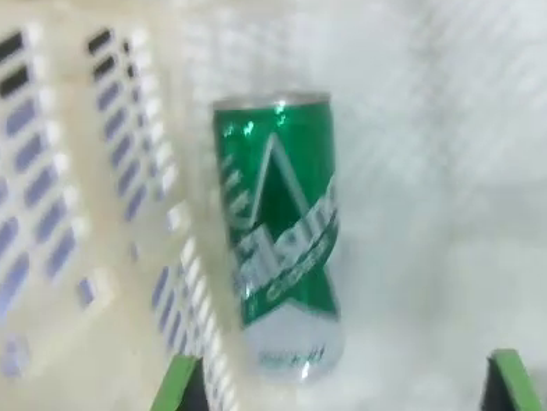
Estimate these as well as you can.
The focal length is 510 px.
The breadth of the green can is about 4.6 cm.
